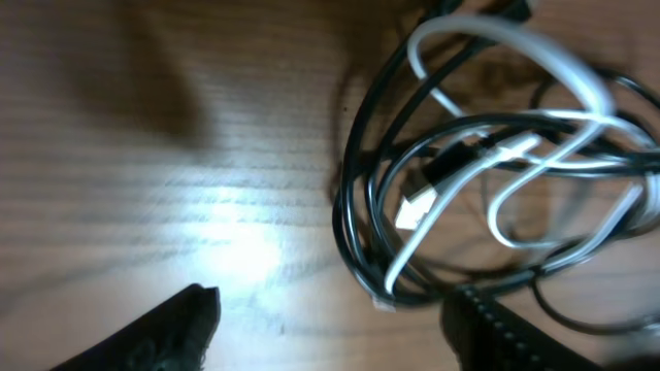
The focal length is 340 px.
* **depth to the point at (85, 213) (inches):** 5.0
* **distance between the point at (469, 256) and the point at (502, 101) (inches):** 3.7
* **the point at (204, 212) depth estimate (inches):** 5.6
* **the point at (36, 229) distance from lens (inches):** 4.9
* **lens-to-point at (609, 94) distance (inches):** 7.1
